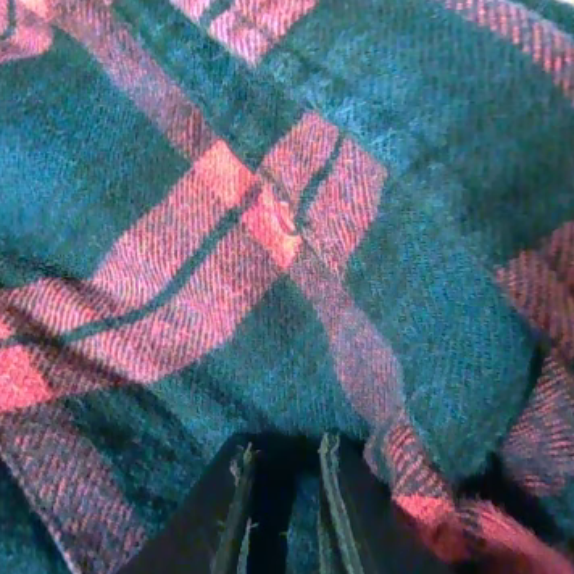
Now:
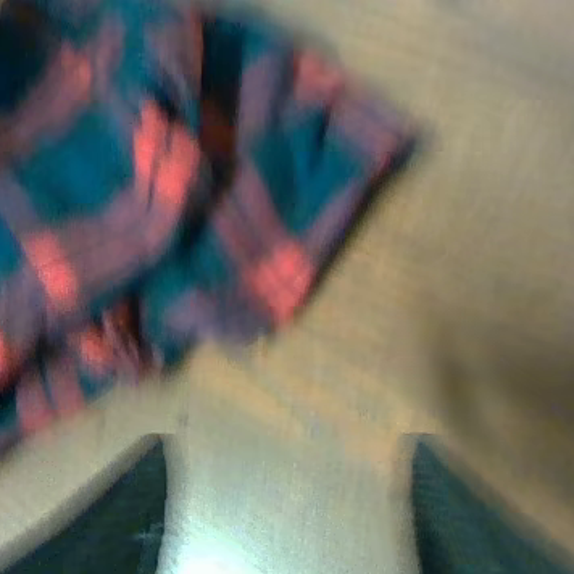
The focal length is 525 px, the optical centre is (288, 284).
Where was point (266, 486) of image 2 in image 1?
out of view
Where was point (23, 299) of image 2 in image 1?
out of view
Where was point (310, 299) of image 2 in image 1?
hidden
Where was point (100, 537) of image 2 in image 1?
on the gripper
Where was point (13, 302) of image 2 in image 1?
out of view
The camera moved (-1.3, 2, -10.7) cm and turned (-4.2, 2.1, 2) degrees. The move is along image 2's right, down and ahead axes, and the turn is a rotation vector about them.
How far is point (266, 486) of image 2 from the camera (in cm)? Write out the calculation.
In image 1: out of view, so can't triangulate
Depth by eye ≈ 20.6 cm
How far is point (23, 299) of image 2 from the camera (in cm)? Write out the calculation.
In image 1: out of view, so can't triangulate
Depth by eye ≈ 20.1 cm
